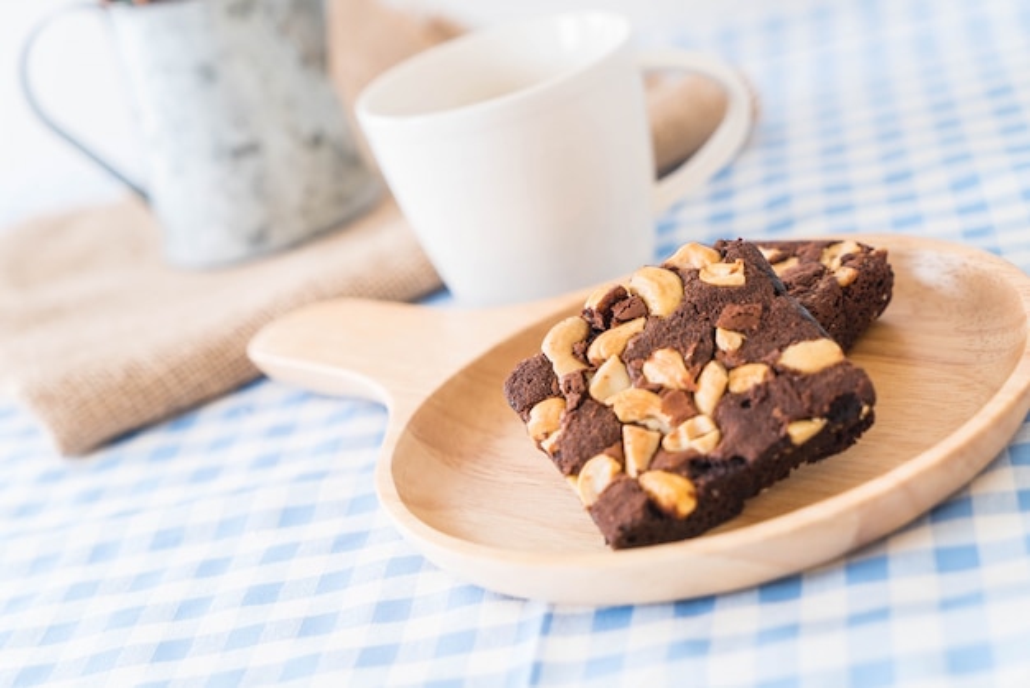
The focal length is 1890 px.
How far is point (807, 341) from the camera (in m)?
0.430
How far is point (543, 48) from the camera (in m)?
0.581
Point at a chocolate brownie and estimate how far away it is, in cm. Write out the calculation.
Pixel: (688, 395)
Opposite edges: (530, 435), (843, 353)
Size in pixels = sqrt((843 - 530)**2 + (435 - 353)**2) = 324 px
Real size ~ 7.4 cm
Depth = focal length * real size / size in pixels = 1890 * 7.4 / 324 = 43.2 cm
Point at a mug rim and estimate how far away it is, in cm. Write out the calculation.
Pixel: (476, 43)
Opposite edges: (354, 109), (630, 23)
Size in pixels = sqrt((630 - 354)**2 + (109 - 23)**2) = 289 px
Real size ~ 8.7 cm
Depth = focal length * real size / size in pixels = 1890 * 8.7 / 289 = 56.9 cm
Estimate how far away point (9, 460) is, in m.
0.585
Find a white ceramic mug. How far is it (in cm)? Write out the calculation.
Pixel: (537, 153)
Opposite edges: (385, 173), (747, 124)
Size in pixels = sqrt((747 - 385)**2 + (173 - 124)**2) = 365 px
Real size ~ 10.5 cm
Depth = focal length * real size / size in pixels = 1890 * 10.5 / 365 = 54.4 cm
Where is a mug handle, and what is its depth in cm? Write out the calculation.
Pixel: (718, 137)
Opposite edges: (695, 188), (711, 56)
Size in pixels = sqrt((711 - 695)**2 + (188 - 56)**2) = 133 px
Real size ~ 4.0 cm
Depth = focal length * real size / size in pixels = 1890 * 4.0 / 133 = 56.8 cm
